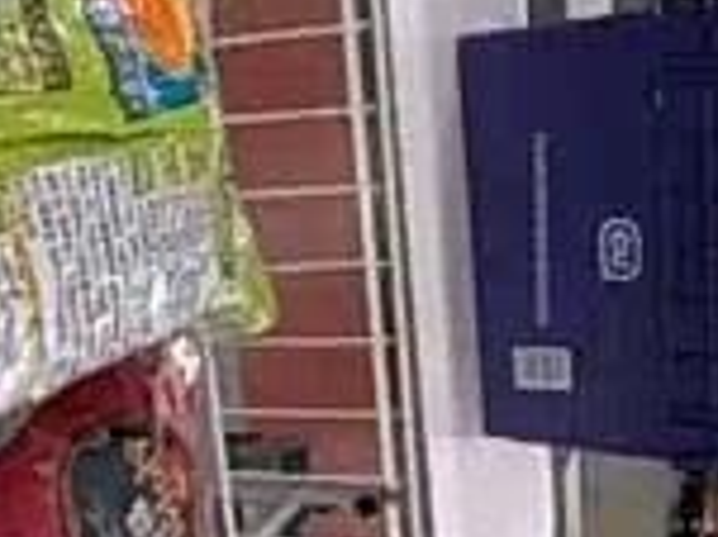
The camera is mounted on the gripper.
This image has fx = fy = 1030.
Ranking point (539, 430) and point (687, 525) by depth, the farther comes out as point (687, 525).
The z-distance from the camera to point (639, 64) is 1.100 m.
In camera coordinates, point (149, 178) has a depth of 0.268 m.
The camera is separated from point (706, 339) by 1.134 m.
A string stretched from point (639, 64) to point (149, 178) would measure 0.925 m.
